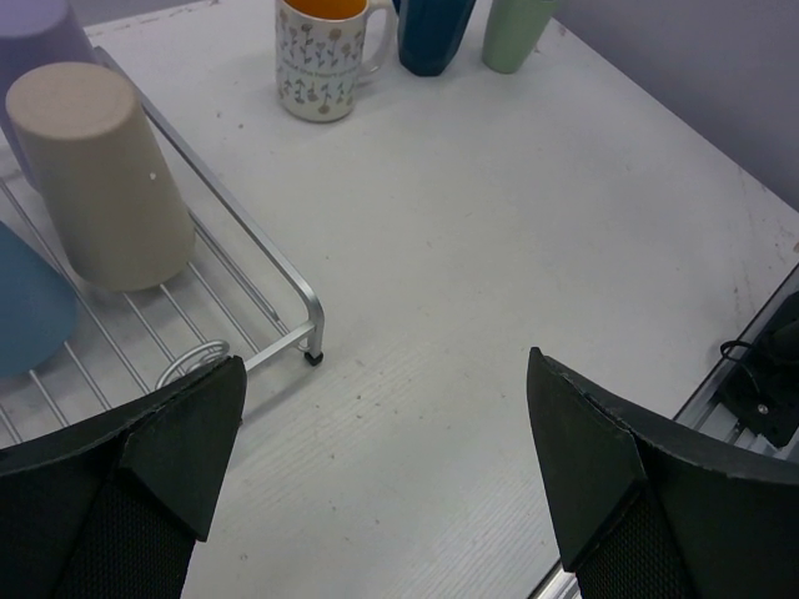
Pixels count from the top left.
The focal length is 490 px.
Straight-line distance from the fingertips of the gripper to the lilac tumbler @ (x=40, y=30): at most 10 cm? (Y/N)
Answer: N.
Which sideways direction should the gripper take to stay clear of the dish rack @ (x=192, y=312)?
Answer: Right.
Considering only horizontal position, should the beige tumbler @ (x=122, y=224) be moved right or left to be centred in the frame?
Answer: Right.
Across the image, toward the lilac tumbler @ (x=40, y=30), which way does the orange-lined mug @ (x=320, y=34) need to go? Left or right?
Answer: Left.
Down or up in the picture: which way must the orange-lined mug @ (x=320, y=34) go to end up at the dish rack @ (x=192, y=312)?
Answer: Down.
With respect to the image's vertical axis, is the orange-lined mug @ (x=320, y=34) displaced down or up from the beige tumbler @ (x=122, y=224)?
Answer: Up.
